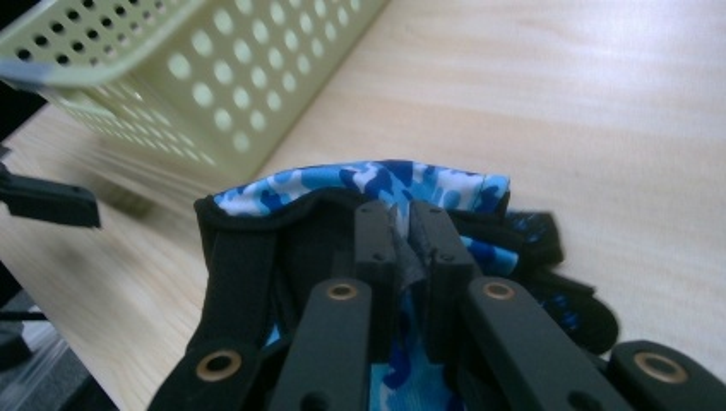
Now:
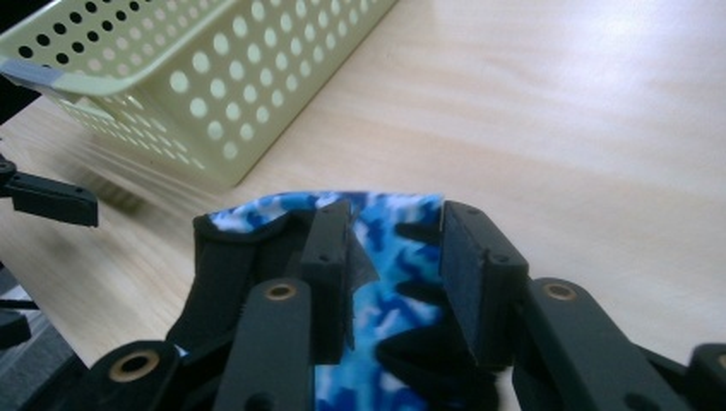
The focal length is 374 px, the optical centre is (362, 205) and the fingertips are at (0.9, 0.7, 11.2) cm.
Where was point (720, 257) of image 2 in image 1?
out of view
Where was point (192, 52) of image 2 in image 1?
[191, 30]
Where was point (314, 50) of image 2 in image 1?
[326, 27]
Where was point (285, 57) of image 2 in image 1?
[294, 35]
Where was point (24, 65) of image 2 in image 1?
[19, 65]
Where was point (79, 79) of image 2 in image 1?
[72, 72]
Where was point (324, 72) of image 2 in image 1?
[338, 51]
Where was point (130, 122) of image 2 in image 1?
[132, 118]
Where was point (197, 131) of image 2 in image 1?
[203, 121]
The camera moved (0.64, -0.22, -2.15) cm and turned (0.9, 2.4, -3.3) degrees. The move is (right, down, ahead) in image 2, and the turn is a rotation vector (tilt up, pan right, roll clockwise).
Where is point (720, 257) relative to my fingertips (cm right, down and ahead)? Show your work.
Match in image 1: out of view, so can't triangulate
Estimated depth ≈ 13.2 cm
Right of the camera ≈ 12.8 cm
Down from the camera ≈ 1.9 cm
Offset = (right, down, depth) − fingertips = (12.8, 1.9, 13.2) − (0.9, 0.7, 11.2) = (11.9, 1.2, 2.0) cm
Between the fingers? no
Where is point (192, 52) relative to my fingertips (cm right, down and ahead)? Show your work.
Match in image 1: (191, 30)
Lens distortion: small
Corrected for the turn = (191, 30) rotated by (-0.9, -2.4, 3.3) degrees = (183, 24)
Shift in y = 24 − 52 = -28 px
Pixels from centre = 24 − 205 = -181 px
Depth = (focal length × move down − pixels from centre × move ahead) / shift = (374 × (-0.22) − (-181) × (-2.15)) / (-28) = (-82.28 − 389.15) / (-28) = -471.43 / (-28) = 16.8 cm
Right of the camera = (x − centre x) × depth / focal length = (192 − 362) × 16.8 / 374 = -7.6 cm
Down from the camera = (y − centre y) × depth / focal length = (52 − 205) × 16.8 / 374 = -6.9 cm
Offset = (right, down, depth) − fingertips = (-7.6, -6.9, 16.8) − (0.9, 0.7, 11.2) = (-8.5, -7.6, 5.6) cm
Between the fingers? no
